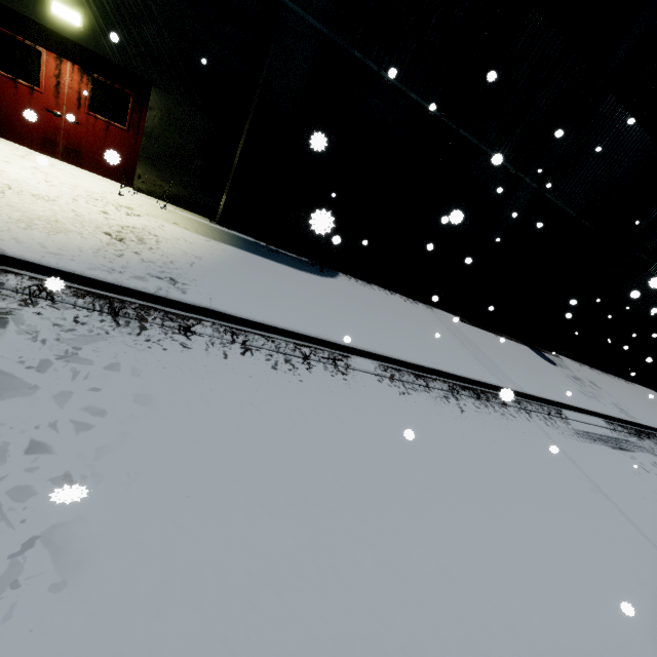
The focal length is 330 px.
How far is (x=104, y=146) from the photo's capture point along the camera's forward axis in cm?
754

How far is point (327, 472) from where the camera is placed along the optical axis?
387 cm

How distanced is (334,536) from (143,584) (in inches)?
65.7

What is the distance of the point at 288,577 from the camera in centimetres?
278

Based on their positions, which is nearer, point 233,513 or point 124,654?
point 124,654

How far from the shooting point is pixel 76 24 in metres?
6.21

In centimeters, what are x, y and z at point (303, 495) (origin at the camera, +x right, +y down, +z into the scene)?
(-27, 177, 349)

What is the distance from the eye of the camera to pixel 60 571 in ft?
7.15

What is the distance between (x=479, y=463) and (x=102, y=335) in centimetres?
593

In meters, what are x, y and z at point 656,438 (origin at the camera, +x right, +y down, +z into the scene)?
(11.90, 4.00, 11.91)

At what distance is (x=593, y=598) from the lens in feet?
13.5

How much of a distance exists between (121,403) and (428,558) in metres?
3.63

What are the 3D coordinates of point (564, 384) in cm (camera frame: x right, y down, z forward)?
(824, 196, 1148)

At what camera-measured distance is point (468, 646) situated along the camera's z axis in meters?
2.97

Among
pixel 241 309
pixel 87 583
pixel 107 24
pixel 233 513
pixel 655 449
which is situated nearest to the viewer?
pixel 87 583

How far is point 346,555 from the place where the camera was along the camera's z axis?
3.15m

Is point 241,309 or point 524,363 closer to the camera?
point 241,309

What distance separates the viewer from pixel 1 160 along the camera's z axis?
242 inches

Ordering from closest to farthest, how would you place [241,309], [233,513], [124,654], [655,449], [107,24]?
1. [124,654]
2. [233,513]
3. [241,309]
4. [107,24]
5. [655,449]

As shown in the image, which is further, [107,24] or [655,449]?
[655,449]

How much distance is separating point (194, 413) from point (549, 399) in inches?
380

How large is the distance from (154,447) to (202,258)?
4.37m

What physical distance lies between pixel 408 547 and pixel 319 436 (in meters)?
1.55
